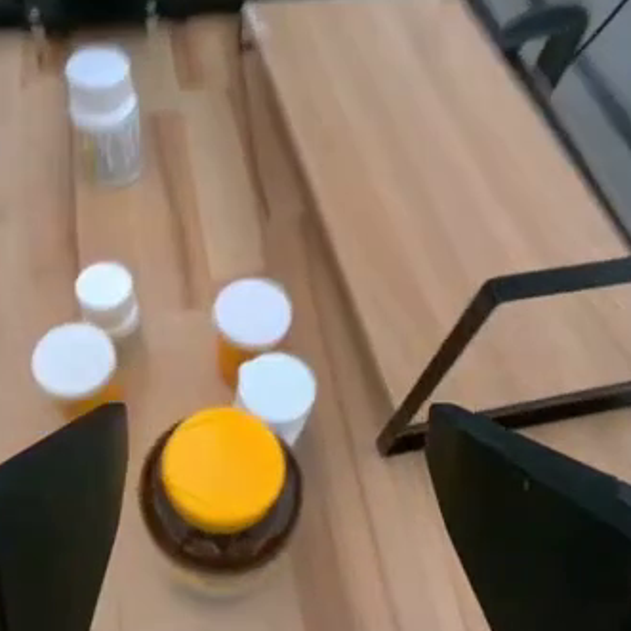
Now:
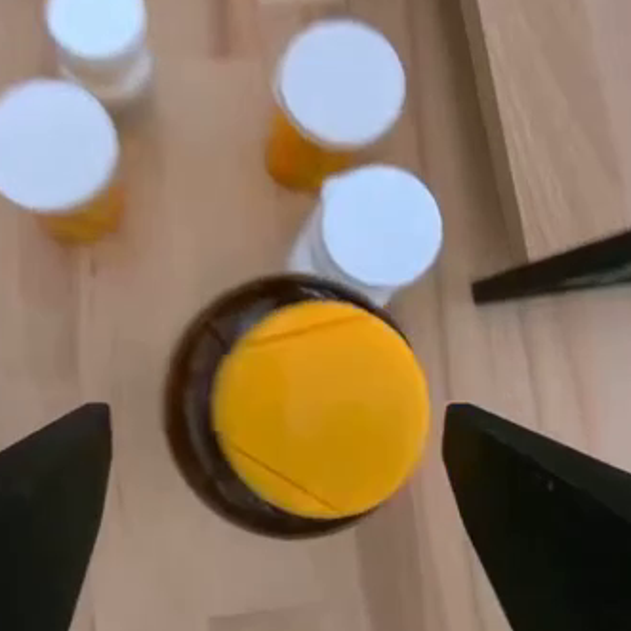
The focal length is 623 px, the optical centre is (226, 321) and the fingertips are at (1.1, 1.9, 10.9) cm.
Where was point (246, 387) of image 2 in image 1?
[179, 451]
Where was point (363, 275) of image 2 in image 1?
[266, 416]
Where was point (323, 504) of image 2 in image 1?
[226, 514]
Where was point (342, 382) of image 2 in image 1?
[233, 445]
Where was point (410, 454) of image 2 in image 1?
[275, 482]
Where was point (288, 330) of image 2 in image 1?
[202, 420]
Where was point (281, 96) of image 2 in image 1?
[216, 322]
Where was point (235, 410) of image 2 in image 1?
[173, 465]
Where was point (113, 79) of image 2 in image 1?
[115, 322]
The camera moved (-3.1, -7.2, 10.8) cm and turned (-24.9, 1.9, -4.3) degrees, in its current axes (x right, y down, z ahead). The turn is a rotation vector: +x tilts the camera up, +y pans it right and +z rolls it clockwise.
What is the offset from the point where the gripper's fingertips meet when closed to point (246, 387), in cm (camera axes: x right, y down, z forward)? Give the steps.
Match in image 1: (179, 451)
Lens distortion: small
Without the rotation = (179, 451) rotated by (24.9, -1.9, 4.3) degrees = (158, 171)
Disparity in y = 171 - 387 = -216 px
Pixels from centre = 171 - 321 = -150 px
Depth = (focal length · move down - pixels from centre · move ahead) / disparity = (623 · (-7.2) - (-150) · 10.8) / (-216) = (-4485.6 - (-1620)) / (-216) = -2865.6 / (-216) = 13.3 cm
Right of the camera = (x - centre x) · depth / focal length = (246 - 226) · 13.3 / 623 = 0.4 cm
Down from the camera = (y - centre y) · depth / focal length = (387 - 321) · 13.3 / 623 = 1.4 cm
Offset = (right, down, depth) - fingertips = (0.4, 1.4, 13.3) - (1.1, 1.9, 10.9) = (-0.7, -0.5, 2.4) cm
If I closed now, would that point be between the fingertips? no
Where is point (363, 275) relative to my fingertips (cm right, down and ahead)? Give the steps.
Match in image 1: (266, 416)
Lens distortion: small
Without the rotation = (266, 416) rotated by (24.9, -1.9, 4.3) degrees = (249, 142)
Disparity in y = 142 - 275 = -133 px
Pixels from centre = 142 - 321 = -179 px
Depth = (focal length · move down - pixels from centre · move ahead) / disparity = (623 · (-7.2) - (-179) · 10.8) / (-133) = (-4485.6 - (-1933.2)) / (-133) = -2552.4 / (-133) = 19.2 cm
Right of the camera = (x - centre x) · depth / focal length = (363 - 226) · 19.2 / 623 = 4.2 cm
Down from the camera = (y - centre y) · depth / focal length = (275 - 321) · 19.2 / 623 = -1.4 cm
Offset = (right, down, depth) - fingertips = (4.2, -1.4, 19.2) - (1.1, 1.9, 10.9) = (3.1, -3.3, 8.3) cm
If I closed now, would that point be between the fingertips? no
